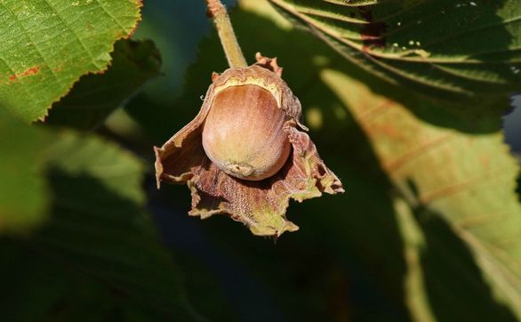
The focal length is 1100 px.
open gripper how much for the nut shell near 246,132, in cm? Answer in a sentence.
A grasp on the nut shell near 246,132 requires a jaw opening of about 1.6 cm.
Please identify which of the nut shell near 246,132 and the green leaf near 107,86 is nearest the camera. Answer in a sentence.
Of the nut shell near 246,132 and the green leaf near 107,86, the camera is closer to the nut shell.
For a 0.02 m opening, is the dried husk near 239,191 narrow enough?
no
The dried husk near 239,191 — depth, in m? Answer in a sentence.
Seen from the camera, the dried husk near 239,191 lies at a depth of 0.221 m.
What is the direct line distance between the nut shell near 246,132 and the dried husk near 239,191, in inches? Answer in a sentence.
A string stretched from the nut shell near 246,132 to the dried husk near 239,191 would measure 0.7 in.
